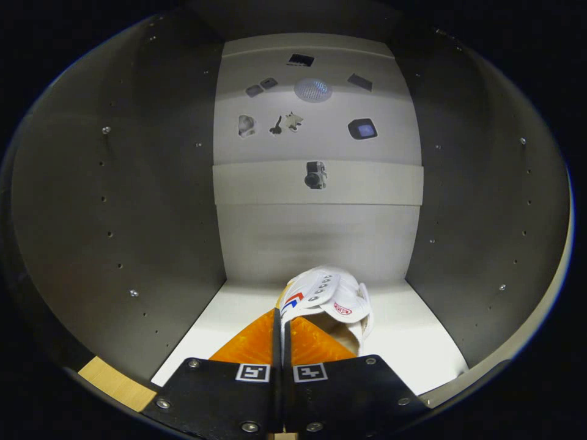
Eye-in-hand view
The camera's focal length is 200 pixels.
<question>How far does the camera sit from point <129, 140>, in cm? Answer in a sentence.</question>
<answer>From the lens, point <129, 140> is about 12.2 centimeters away.</answer>
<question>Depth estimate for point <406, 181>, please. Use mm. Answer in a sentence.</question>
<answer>The estimated depth of point <406, 181> from the camera is 285 millimeters.</answer>
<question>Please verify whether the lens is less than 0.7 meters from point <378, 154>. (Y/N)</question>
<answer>Y</answer>
